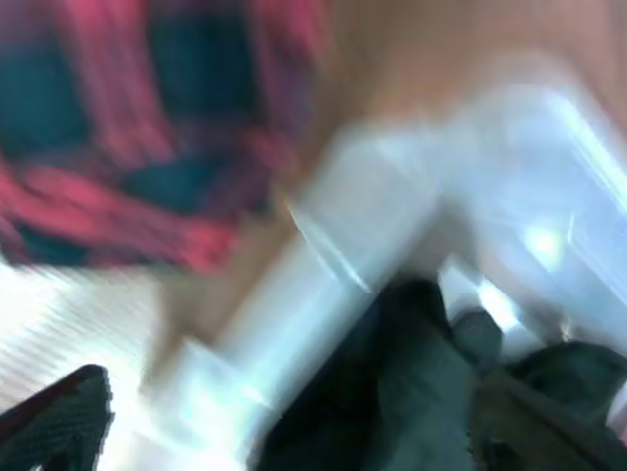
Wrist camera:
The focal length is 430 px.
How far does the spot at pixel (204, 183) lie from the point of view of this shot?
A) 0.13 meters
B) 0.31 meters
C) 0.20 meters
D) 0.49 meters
C
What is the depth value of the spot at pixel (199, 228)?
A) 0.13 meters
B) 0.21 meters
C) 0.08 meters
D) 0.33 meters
B
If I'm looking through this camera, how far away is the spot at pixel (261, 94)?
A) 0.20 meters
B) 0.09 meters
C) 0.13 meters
A
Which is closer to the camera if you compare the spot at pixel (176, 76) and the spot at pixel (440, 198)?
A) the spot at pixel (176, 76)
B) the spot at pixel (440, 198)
A
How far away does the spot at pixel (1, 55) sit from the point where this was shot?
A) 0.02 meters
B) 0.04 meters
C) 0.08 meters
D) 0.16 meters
D
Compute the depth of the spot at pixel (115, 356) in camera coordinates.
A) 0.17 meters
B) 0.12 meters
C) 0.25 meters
C
